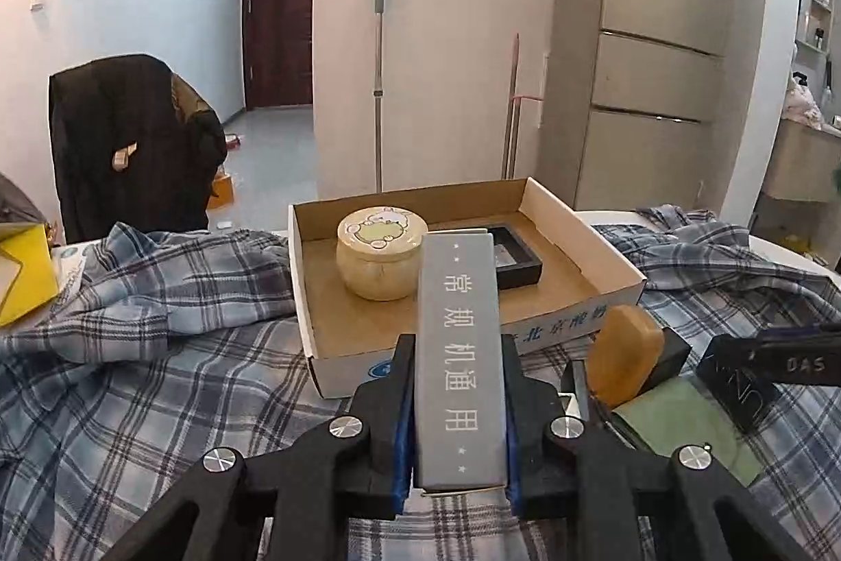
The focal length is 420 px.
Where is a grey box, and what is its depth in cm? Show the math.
Location: (457, 351)
Endpoints: (414, 361), (501, 361)
Size in the image = 501 - 414 = 87 px
Actual size ≈ 1.9 cm
Depth = focal length × actual size / size in the image = 420 × 1.9 / 87 = 9.2 cm
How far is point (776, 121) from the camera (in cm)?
139.4
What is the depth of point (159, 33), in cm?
202.0
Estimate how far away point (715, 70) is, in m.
1.19
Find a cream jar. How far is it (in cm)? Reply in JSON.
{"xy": [378, 255], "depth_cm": 28.9}
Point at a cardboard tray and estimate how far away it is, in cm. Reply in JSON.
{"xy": [347, 332], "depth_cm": 28.2}
